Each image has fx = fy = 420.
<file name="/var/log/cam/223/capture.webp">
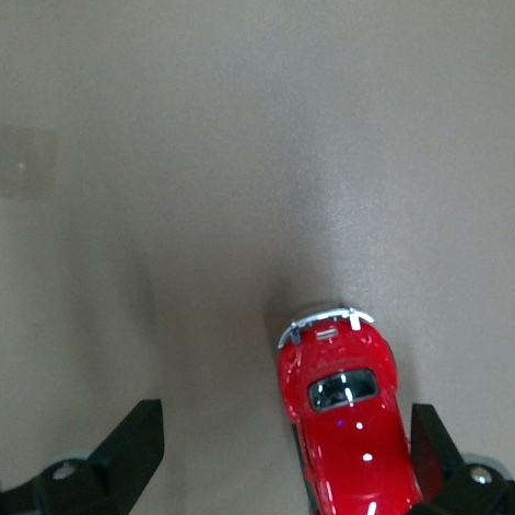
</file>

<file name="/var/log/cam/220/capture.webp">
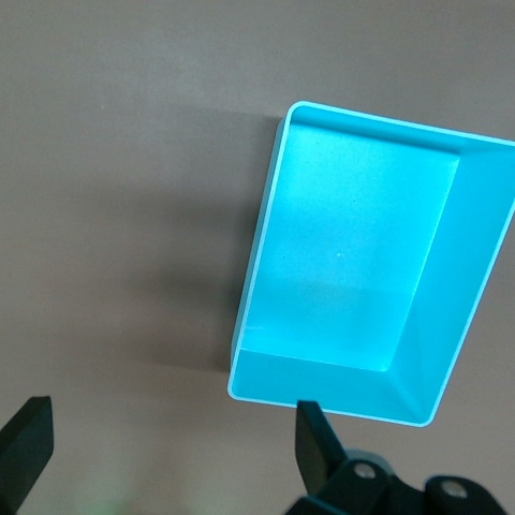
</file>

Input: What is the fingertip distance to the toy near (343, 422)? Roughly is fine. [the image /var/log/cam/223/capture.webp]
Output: 27 mm.
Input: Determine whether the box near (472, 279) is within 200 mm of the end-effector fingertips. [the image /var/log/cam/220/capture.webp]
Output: No.
